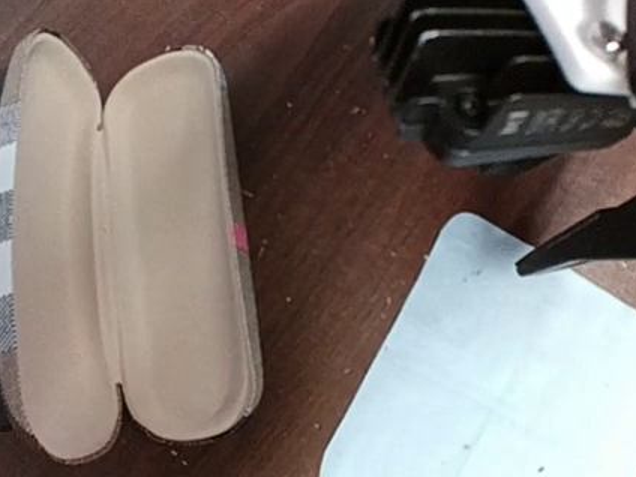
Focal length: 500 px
- How far from the camera would you say pixel x=597, y=186 is? Reply in plain English.
- About 21.8 cm from the camera.
- depth from camera for pixel x=198, y=84
Reply in plain English.
- It's 19.5 cm away.
- Quick one: depth of pixel x=305, y=432? Reply in plain English.
- Roughly 19.1 cm.
- What's the depth to pixel x=146, y=6? Reply in plain English.
- I'd say 24.1 cm.
- what is distance of pixel x=621, y=212 to the camera
Reply in plain English.
- Looks like 12.5 cm.
- Need depth of pixel x=257, y=68 from the camera. Reply in plain English.
- Roughly 23.1 cm from the viewpoint.
- does pixel x=518, y=122 exceed 3.5 cm in distance from the camera
(Y/N)
- Y
